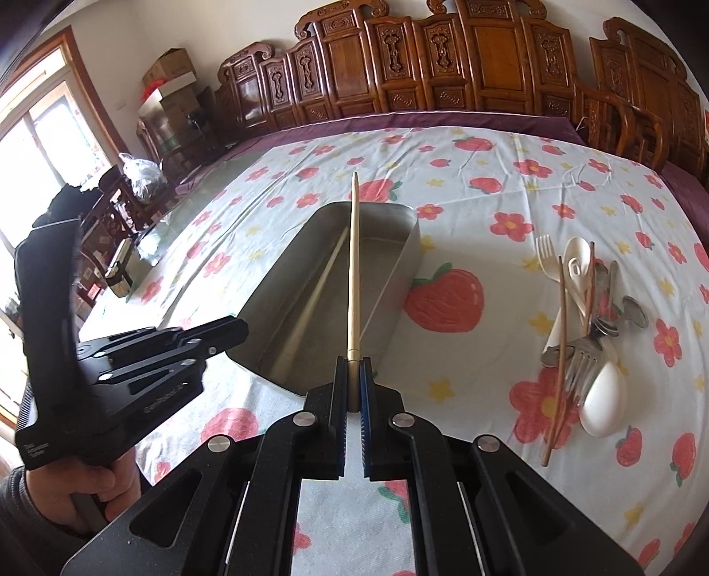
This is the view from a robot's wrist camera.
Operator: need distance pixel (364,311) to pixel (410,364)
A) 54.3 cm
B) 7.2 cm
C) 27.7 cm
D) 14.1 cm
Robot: B) 7.2 cm
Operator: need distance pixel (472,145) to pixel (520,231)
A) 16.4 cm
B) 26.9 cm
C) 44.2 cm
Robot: B) 26.9 cm
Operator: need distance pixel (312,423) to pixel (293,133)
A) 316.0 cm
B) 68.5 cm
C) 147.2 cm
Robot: C) 147.2 cm
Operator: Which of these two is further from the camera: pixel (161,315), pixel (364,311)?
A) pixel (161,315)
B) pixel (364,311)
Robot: A) pixel (161,315)
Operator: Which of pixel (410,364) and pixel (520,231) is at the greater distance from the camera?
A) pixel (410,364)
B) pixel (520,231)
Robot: B) pixel (520,231)
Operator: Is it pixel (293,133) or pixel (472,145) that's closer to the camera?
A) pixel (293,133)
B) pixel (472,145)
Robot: B) pixel (472,145)
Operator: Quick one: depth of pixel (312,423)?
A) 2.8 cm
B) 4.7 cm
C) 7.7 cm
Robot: C) 7.7 cm
